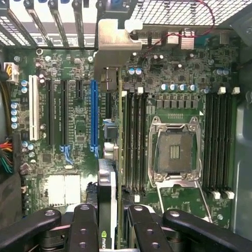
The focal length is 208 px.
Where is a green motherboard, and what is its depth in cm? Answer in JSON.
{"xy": [77, 126], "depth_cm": 29.0}
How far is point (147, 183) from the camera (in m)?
0.298
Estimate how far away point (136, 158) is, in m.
0.294
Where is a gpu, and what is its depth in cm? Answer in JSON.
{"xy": [107, 178], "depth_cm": 13.3}
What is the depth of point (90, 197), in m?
0.133
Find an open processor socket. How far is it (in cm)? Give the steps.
Location: (174, 152)
Edges: (174, 123), (174, 184)
Size in the image = 184 - 123 = 61 px
Real size ≈ 8.5 cm
Distance from the camera = focal length × real size / size in the image = 208 × 8.5 / 61 = 29.0 cm
